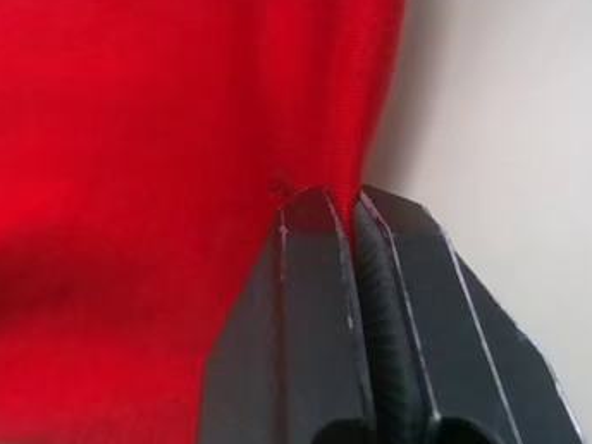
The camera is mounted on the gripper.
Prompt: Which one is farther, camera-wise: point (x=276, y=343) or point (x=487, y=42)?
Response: point (x=487, y=42)

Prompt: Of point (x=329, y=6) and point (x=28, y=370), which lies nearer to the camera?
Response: point (x=28, y=370)

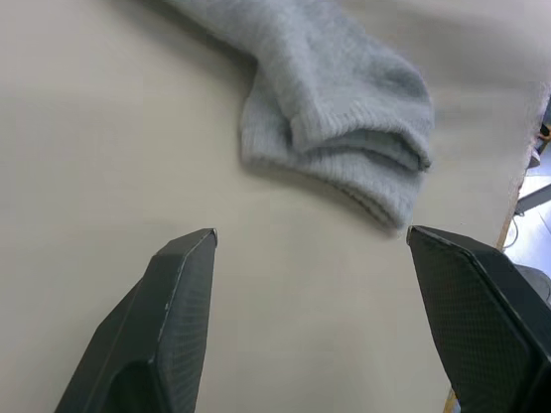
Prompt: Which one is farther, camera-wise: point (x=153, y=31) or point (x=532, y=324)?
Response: point (x=153, y=31)

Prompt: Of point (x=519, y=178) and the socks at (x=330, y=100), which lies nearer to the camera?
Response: the socks at (x=330, y=100)

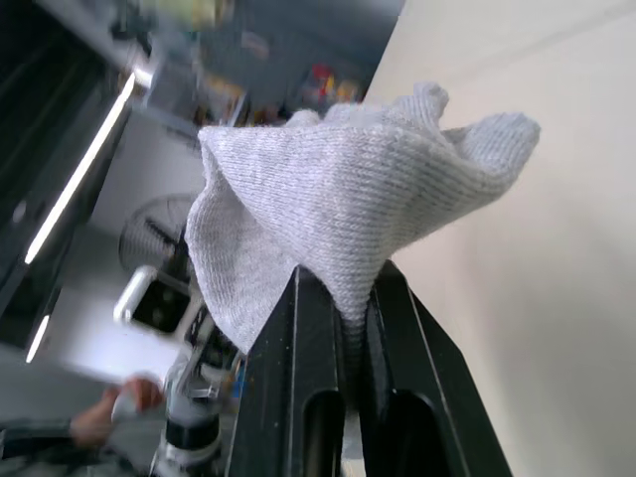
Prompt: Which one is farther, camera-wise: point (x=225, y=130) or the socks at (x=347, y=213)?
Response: point (x=225, y=130)

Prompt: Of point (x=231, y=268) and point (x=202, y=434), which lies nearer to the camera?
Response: point (x=231, y=268)

